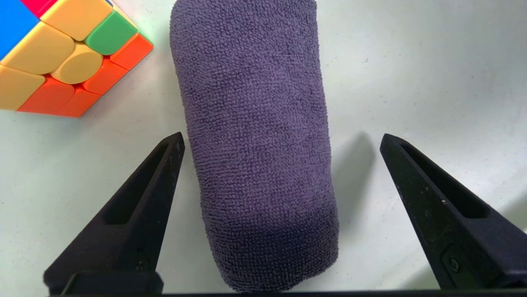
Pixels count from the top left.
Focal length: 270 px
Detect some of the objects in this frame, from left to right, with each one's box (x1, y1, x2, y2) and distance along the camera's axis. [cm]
- colorful puzzle cube: [0, 0, 153, 117]; 9.5 cm
- purple folded towel: [170, 0, 338, 292]; 9.1 cm

